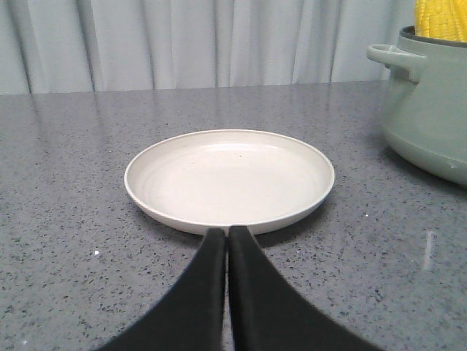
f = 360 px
Question: To push the pot at (x=425, y=100) off the nearer of the photo's left and right edges, which side of it do I poke, right or left?
Answer: left

Question: Turning the image 90 degrees clockwise, in which half would the corn at (x=440, y=18) land, bottom or top?
Answer: bottom

